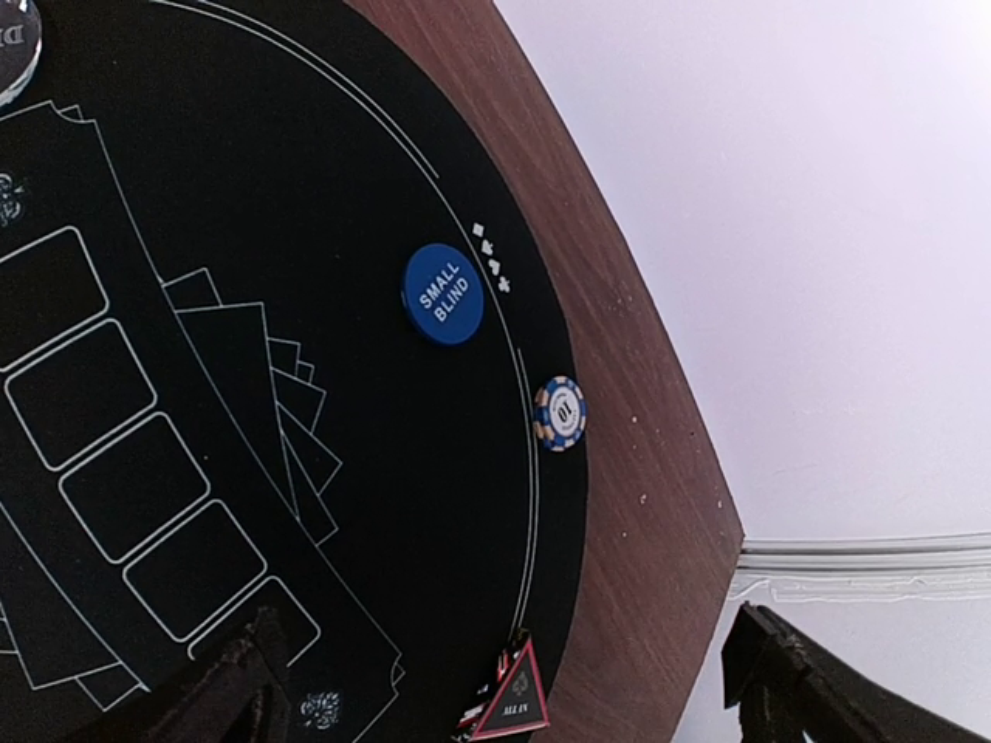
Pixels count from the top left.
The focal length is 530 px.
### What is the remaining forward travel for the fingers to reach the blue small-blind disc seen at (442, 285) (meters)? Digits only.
0.176

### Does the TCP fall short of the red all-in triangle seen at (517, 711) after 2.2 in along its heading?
yes

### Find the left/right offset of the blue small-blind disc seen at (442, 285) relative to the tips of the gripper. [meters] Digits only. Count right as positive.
-0.031

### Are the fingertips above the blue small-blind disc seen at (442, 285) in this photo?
no

